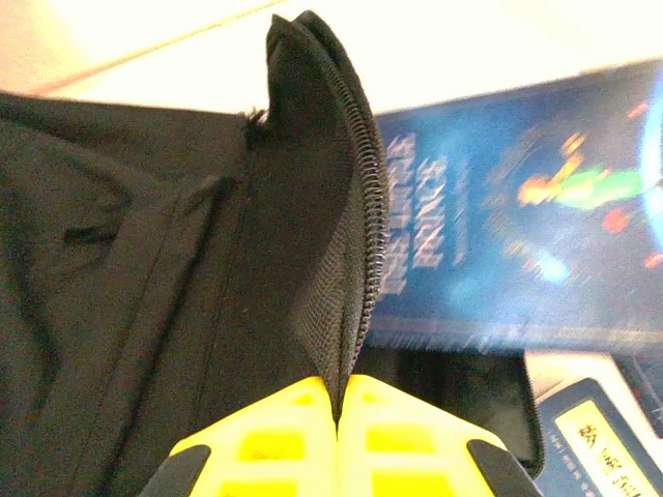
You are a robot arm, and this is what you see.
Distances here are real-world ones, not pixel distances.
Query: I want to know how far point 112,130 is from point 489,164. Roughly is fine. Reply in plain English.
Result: As the crow flies, point 112,130 to point 489,164 is 29 cm.
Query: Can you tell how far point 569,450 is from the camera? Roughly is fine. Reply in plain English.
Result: The camera sees point 569,450 at a depth of 28 cm.
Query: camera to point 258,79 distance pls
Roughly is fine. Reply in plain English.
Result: Point 258,79 appears at a camera distance of 43 cm.
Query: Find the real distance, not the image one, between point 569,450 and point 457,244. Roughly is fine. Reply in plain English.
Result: Straight-line distance, point 569,450 to point 457,244: 19 cm.
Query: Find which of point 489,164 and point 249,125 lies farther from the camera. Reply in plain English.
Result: Looking at point 489,164 and point 249,125, the one further back is point 249,125.
